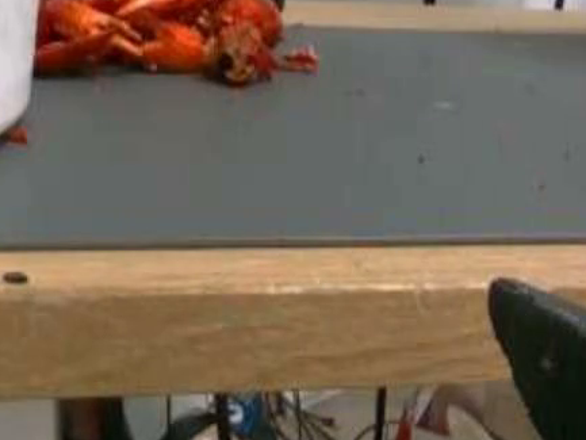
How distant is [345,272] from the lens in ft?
0.545

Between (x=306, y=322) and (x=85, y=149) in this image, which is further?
(x=85, y=149)

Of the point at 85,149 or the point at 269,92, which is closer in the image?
the point at 85,149

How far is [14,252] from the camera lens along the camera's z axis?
150 millimetres

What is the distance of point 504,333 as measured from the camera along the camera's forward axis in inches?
4.96

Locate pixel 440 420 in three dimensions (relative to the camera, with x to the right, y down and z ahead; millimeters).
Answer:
(222, 233, 1074)

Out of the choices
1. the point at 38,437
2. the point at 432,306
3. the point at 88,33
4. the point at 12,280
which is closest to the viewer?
the point at 12,280

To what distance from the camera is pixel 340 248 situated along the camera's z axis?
178 mm

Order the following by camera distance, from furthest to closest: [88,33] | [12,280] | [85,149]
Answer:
[88,33] → [85,149] → [12,280]

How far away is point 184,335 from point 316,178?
80 millimetres

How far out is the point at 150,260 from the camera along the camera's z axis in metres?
0.157

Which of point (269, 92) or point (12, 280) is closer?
point (12, 280)

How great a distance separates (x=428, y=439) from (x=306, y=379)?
3.032 ft

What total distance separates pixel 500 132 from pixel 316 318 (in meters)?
0.163

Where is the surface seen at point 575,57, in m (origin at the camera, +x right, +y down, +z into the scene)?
(0.191, -0.084, 0.509)

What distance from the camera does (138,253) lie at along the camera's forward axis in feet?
0.523

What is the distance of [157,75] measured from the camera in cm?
33.8

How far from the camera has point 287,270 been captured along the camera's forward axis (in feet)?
0.536

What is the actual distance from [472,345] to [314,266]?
1.66 inches

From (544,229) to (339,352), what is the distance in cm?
7.3

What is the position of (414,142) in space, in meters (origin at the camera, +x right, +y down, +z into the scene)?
(0.044, -0.022, 0.266)

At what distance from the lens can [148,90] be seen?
0.996 ft

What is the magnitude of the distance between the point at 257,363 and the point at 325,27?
0.423 m
